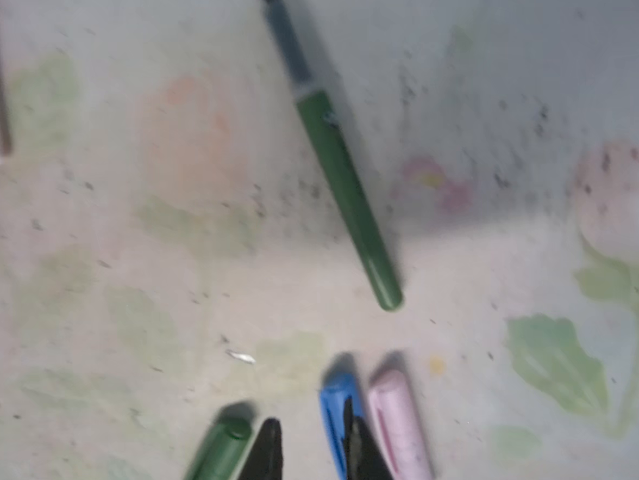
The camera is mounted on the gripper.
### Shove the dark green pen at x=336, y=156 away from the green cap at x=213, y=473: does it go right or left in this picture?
right

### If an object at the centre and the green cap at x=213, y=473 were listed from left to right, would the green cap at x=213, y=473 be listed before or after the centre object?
before

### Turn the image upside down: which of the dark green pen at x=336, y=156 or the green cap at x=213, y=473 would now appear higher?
the green cap

